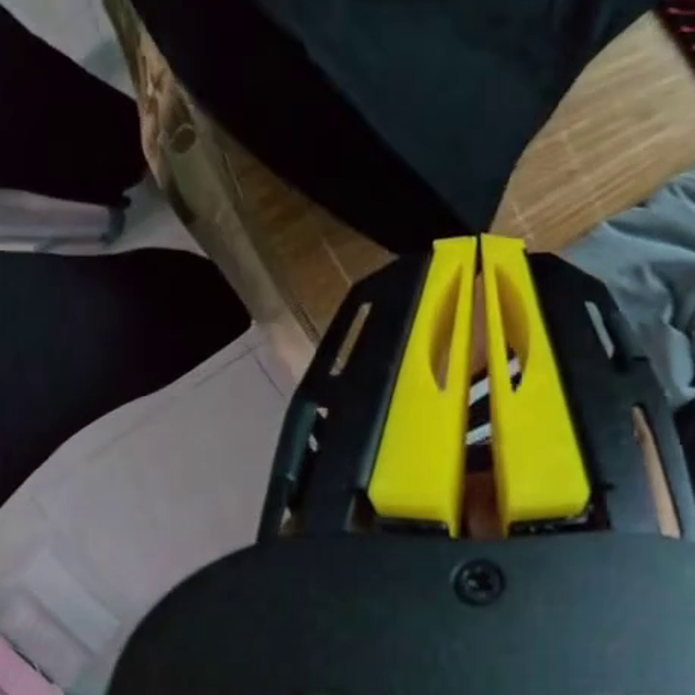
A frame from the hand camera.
1. i need the depth for point (597,56)
230 mm
2. Determine whether point (196,6) is positioned at a distance of less than 100 mm from the camera. Write 1 for yes and 0 for no.
0
3. Does point (498,85) lie farther from the camera than point (361,399)? Write 1 for yes and 0 for no.
1
4. Let me know the depth of point (563,38).
225 mm
